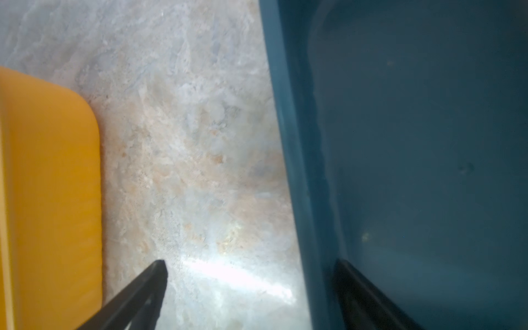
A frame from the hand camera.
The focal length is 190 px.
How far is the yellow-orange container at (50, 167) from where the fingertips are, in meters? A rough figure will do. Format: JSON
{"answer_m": 0.15}
